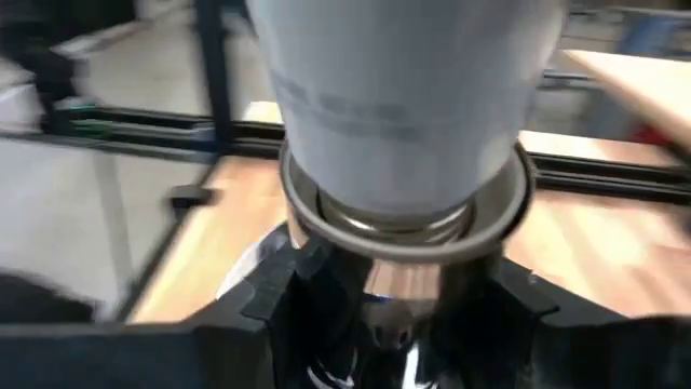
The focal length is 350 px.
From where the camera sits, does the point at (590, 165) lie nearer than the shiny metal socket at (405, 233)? nope
